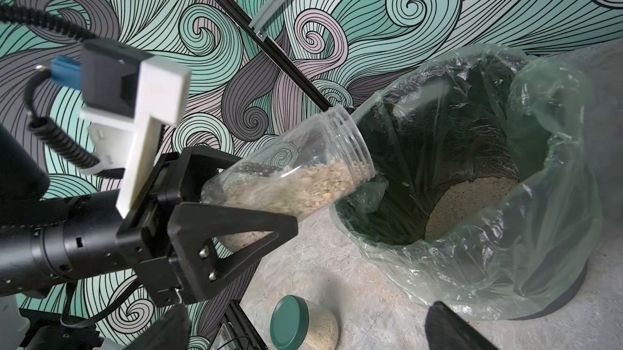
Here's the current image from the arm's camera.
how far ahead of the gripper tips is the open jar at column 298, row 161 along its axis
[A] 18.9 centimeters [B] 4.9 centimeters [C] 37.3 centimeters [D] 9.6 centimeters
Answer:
D
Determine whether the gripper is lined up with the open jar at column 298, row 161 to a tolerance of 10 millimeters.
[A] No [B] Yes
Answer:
A
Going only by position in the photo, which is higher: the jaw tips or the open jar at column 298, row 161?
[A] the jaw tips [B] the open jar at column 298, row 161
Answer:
B
